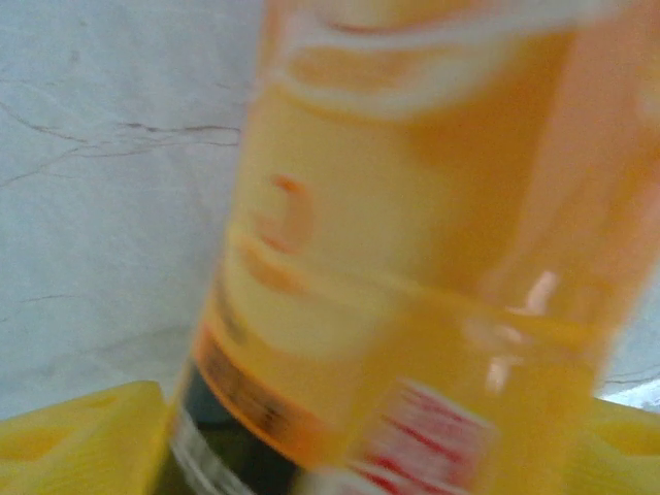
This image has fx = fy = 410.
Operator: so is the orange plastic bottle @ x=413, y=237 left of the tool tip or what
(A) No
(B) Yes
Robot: A
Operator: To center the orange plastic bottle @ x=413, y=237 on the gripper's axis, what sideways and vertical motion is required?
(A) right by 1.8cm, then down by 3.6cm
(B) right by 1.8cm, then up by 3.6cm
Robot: B
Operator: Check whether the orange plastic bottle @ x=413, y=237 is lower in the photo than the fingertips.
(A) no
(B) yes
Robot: A
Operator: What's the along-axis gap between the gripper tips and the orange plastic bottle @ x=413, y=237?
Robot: 1.2cm
